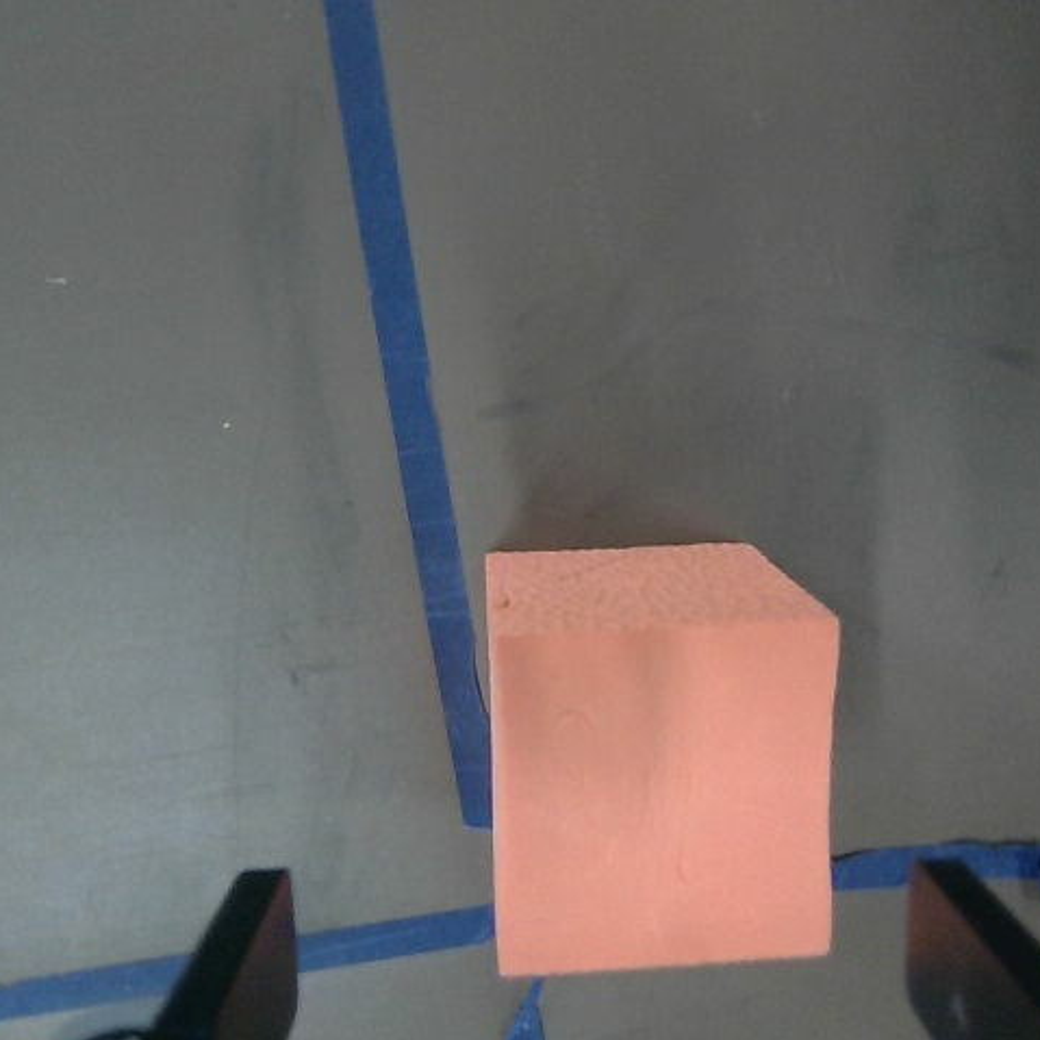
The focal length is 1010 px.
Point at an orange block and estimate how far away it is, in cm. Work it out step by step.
Pixel: (663, 758)
Edges: (491, 764), (831, 755)
Size in the image = sqrt((831 - 491)^2 + (764 - 755)^2) = 340 px
Physical size ≈ 5.8 cm
Distance = focal length * physical size / size in the image = 1010 * 5.8 / 340 = 17.2 cm
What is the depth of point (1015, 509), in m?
0.227
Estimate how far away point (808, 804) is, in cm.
17.3
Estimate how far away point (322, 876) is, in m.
0.237
